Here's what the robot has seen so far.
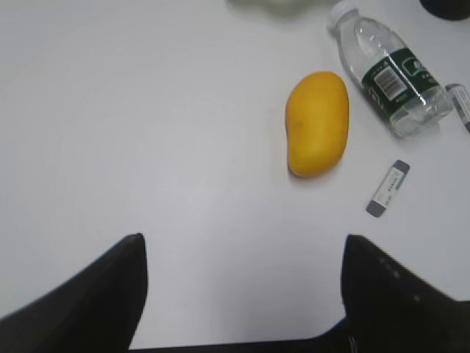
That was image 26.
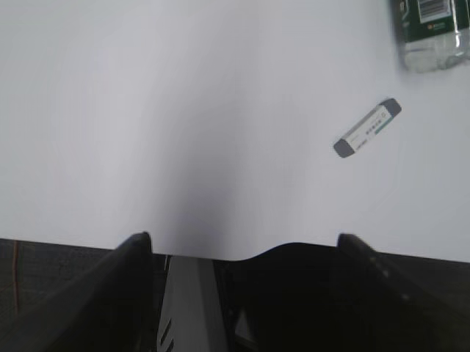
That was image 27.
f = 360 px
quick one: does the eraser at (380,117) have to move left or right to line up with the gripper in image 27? Left
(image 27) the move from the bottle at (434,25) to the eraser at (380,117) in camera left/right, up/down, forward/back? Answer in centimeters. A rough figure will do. Left: 2 cm, down: 6 cm and forward: 5 cm
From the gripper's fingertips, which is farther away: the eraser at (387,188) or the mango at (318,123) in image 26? The eraser
